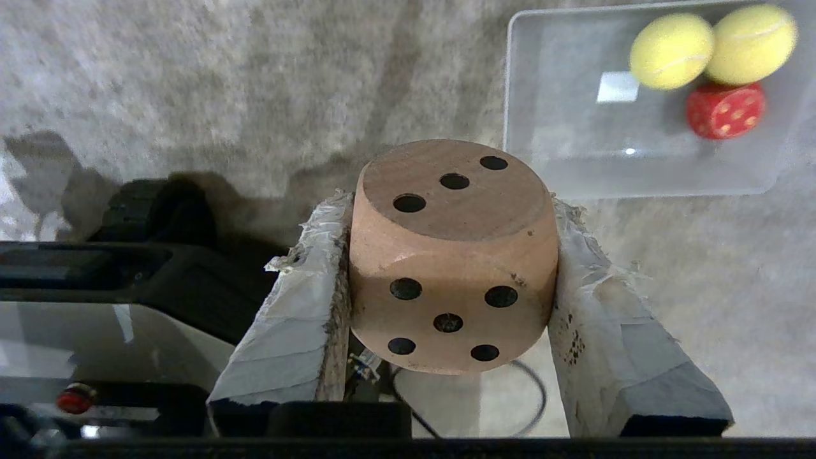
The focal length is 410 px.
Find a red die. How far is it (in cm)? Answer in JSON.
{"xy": [723, 107], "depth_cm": 38.7}
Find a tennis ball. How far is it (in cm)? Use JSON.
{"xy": [672, 46], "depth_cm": 35.6}
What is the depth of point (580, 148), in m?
0.47
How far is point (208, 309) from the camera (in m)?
0.34
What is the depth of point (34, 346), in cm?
33.1
